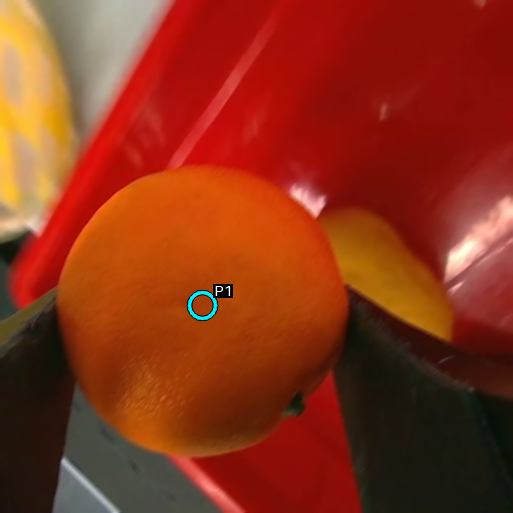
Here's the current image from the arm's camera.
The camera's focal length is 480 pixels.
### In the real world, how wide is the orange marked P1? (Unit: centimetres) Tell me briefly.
Around 6.9 cm across.

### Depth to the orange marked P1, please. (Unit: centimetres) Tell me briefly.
10.3 cm from the camera.

